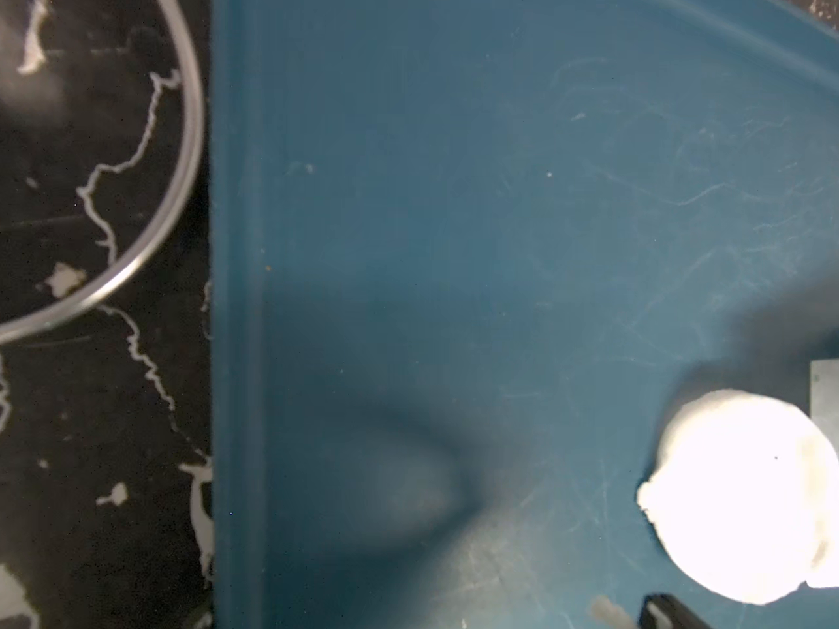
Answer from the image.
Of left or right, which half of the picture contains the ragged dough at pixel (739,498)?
right

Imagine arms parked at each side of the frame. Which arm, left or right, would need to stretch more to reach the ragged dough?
left

